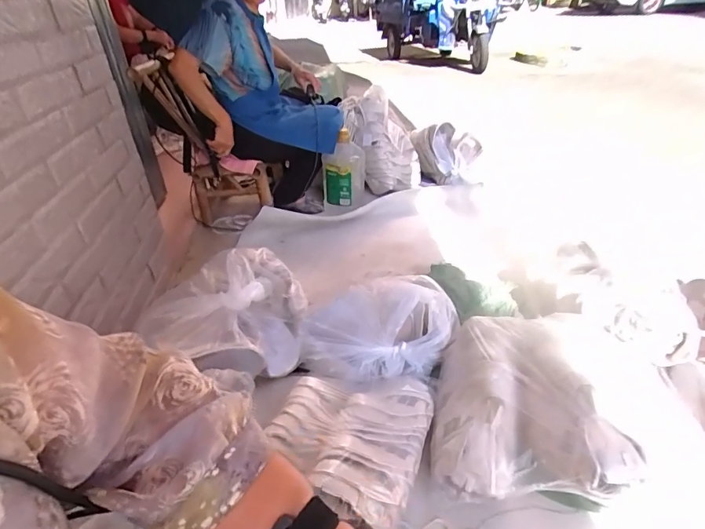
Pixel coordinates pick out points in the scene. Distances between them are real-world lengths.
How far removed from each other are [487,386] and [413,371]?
182 mm

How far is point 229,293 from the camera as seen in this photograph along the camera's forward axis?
87.3 centimetres

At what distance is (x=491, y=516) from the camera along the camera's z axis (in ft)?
2.573

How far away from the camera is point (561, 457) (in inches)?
27.81

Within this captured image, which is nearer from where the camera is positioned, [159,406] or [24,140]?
[159,406]

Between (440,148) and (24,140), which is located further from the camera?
(440,148)

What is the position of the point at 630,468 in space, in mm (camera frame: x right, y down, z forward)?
(430, 317, 677)

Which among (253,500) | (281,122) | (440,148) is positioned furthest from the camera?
(440,148)

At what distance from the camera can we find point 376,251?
156.5 centimetres

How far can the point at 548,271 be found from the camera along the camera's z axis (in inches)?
45.78

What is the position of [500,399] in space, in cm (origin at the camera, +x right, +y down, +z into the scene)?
(26.5, 24.1, 78.0)

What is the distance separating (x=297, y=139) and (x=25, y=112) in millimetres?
972

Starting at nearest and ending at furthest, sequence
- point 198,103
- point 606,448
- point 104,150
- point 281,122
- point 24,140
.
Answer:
point 606,448 < point 24,140 < point 104,150 < point 198,103 < point 281,122

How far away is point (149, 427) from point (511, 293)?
1.111m

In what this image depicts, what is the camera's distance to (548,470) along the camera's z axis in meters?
0.718

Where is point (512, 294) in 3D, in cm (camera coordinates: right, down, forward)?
(44.5, 8.4, 121.4)

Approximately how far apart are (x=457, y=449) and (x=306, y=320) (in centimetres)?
38.5

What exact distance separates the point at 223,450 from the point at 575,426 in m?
0.674

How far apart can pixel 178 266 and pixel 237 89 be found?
660 mm

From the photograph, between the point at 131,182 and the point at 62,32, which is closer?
the point at 62,32

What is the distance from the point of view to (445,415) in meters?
0.818

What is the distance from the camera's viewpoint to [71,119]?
923mm

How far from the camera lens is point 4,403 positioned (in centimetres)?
17.8
